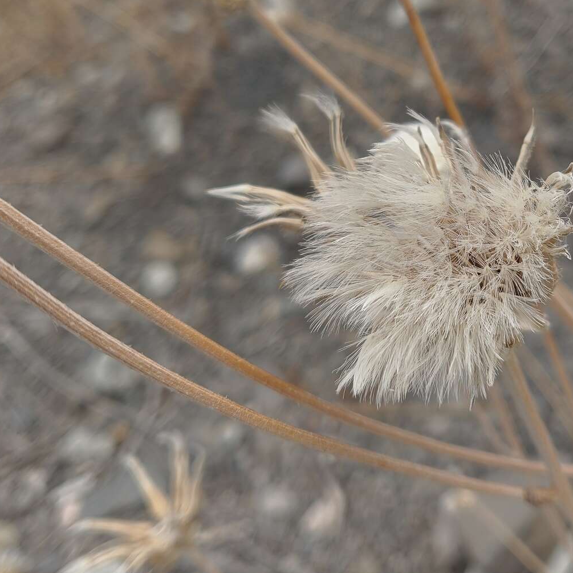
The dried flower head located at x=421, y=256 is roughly 1.0 in across.
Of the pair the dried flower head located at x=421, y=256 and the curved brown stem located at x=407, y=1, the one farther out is the curved brown stem.
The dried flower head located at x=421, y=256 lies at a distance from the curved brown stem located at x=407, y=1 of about 1.4 in.
